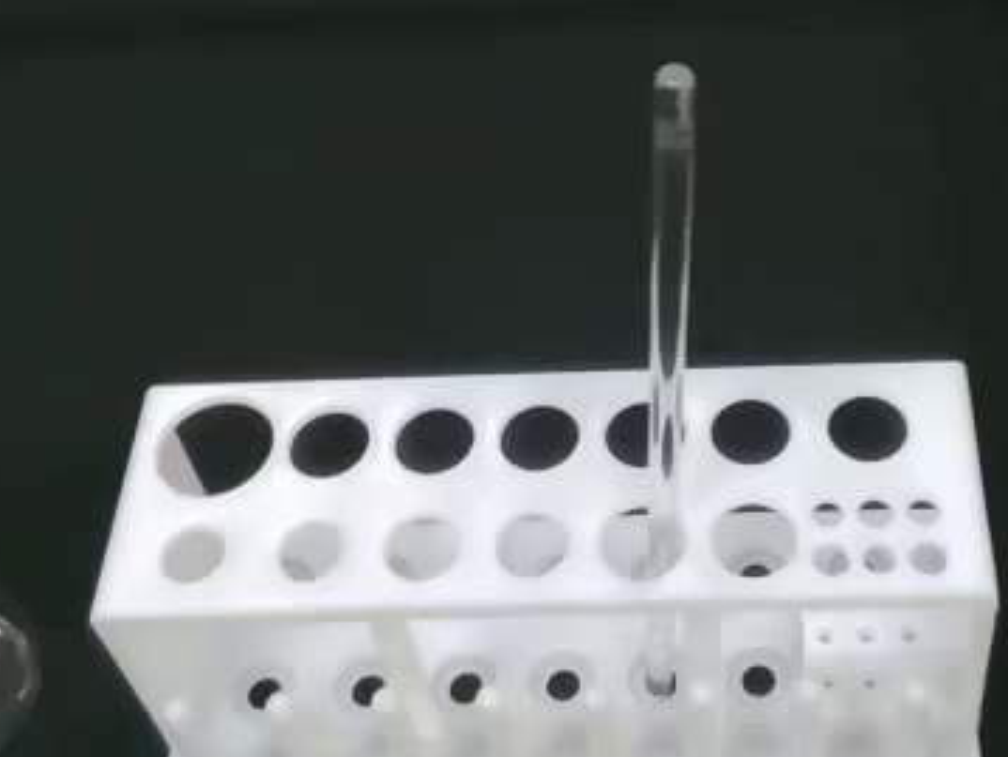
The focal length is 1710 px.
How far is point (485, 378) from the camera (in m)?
0.48
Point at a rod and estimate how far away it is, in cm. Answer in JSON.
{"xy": [671, 294], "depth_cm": 37.6}
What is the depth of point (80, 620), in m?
0.53
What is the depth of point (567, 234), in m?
0.62
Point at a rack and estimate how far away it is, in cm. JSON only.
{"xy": [553, 564], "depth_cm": 44.7}
